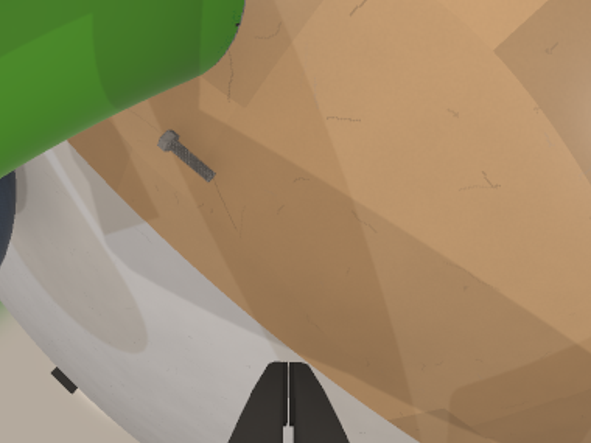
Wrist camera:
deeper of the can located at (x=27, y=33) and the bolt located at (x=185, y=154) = the bolt
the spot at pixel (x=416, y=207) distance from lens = 8.9 cm
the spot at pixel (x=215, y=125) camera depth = 9.9 cm
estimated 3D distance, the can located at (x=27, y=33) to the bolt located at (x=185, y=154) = 7.5 cm
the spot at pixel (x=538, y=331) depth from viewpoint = 9.3 cm
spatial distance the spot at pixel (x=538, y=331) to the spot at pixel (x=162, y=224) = 14.1 cm
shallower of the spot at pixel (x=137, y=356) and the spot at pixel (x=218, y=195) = the spot at pixel (x=218, y=195)
